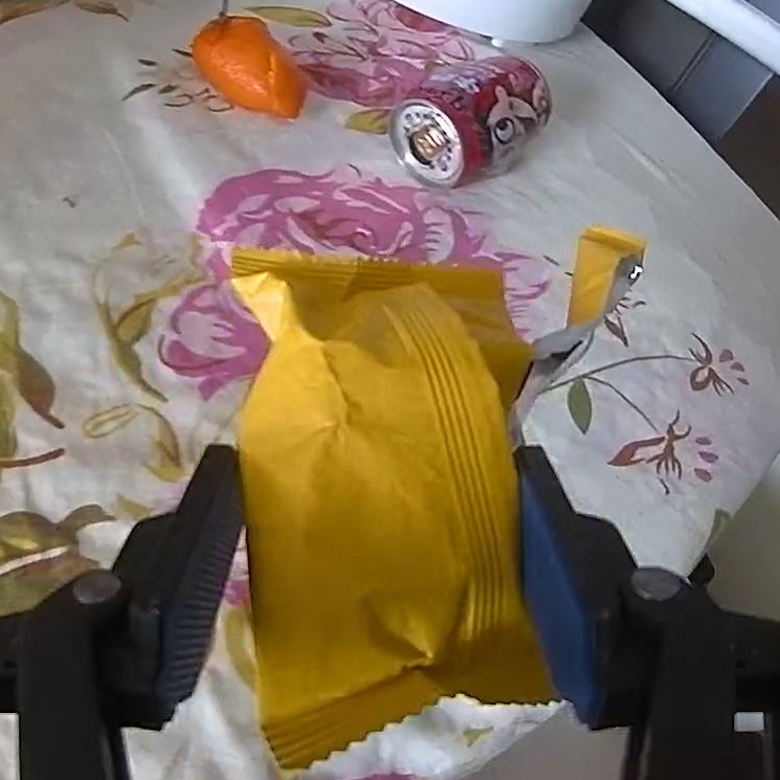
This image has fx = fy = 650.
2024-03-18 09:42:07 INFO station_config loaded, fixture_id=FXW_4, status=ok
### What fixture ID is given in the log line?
FXW_4

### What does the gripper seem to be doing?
It seems to be grasping a packet to pick it up or put it down.

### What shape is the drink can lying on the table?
It is a cylinder.

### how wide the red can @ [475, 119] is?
5.7 cm

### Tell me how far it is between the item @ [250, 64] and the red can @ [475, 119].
11.3 cm

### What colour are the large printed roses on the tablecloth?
Pink

